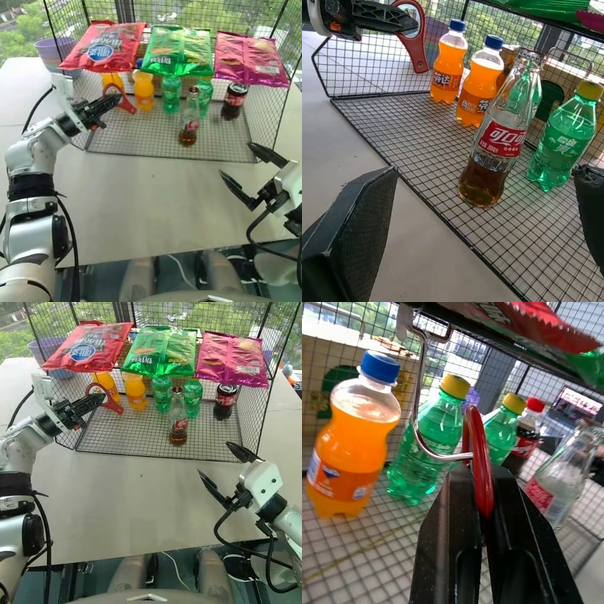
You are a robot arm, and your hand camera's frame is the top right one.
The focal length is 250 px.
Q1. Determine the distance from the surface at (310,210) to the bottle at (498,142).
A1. About 19.3cm

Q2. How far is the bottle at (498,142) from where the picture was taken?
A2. About 25.5cm

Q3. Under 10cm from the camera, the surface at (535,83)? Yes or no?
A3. No

